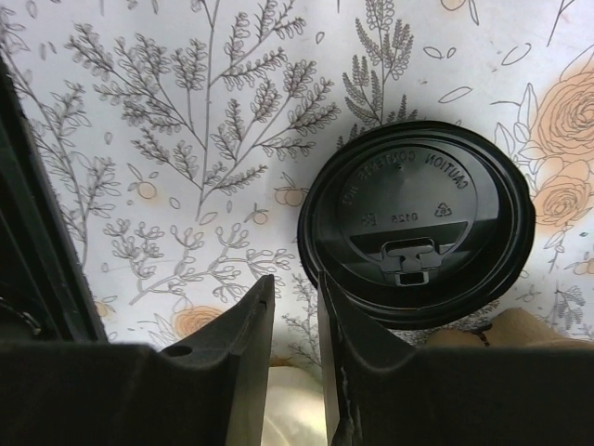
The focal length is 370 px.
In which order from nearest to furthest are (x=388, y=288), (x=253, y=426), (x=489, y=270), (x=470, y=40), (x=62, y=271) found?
(x=253, y=426) → (x=470, y=40) → (x=489, y=270) → (x=388, y=288) → (x=62, y=271)

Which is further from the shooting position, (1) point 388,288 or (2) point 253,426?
(1) point 388,288

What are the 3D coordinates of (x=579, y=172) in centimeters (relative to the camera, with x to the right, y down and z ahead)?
(12.7, -2.5, 16.3)

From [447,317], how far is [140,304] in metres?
0.169

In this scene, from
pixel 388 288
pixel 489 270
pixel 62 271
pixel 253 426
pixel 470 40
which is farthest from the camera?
pixel 62 271

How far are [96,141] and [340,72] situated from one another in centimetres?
10.8

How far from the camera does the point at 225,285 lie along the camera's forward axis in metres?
0.205

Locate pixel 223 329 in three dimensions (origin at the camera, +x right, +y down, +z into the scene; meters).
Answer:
(-0.017, 0.023, 0.083)

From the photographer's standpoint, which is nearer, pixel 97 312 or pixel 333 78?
pixel 333 78

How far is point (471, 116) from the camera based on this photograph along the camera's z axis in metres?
0.150

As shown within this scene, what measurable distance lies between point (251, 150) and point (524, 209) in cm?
11.3

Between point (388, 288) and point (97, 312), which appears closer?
point (388, 288)

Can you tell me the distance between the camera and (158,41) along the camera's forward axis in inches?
5.34

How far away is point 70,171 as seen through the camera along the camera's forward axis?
0.166 m

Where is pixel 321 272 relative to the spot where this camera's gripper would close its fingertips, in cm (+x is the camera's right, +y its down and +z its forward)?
(1.0, -0.2, -1.2)

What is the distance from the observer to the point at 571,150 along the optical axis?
0.516 feet

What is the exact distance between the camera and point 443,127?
0.135 meters

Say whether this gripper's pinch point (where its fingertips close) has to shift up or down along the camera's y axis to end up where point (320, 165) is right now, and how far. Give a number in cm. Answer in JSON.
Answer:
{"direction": "up", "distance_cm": 4.6}

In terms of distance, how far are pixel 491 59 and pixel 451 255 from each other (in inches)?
3.17

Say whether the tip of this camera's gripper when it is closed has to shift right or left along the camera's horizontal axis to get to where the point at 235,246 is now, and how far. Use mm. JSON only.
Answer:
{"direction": "left", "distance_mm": 31}

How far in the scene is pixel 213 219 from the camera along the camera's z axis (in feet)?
0.592

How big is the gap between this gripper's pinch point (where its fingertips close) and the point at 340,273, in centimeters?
3.0

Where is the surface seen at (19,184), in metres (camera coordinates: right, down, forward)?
(-0.132, -0.020, 0.171)

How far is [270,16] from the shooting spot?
13.1 cm

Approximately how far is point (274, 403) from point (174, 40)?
173 millimetres

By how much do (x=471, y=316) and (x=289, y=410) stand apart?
0.389 feet

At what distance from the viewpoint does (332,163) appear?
144 mm
